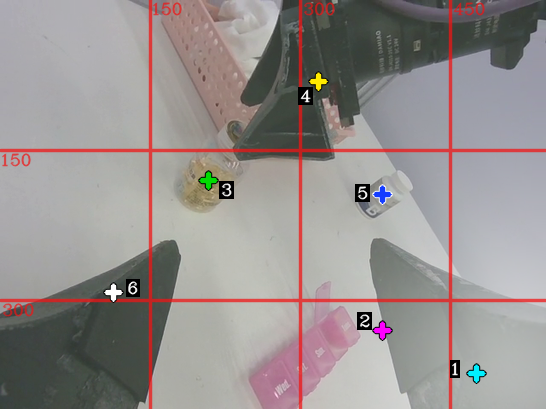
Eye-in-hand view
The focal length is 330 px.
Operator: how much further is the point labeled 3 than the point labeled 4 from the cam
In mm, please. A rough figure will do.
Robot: 118
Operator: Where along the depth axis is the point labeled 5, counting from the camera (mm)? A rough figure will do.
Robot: 541
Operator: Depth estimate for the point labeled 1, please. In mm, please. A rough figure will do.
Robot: 70
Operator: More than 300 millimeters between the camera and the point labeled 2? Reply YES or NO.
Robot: YES
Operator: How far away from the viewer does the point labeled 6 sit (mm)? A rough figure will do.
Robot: 90
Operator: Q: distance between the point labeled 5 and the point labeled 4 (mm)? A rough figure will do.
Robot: 381
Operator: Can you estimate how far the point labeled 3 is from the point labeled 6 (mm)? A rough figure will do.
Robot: 226
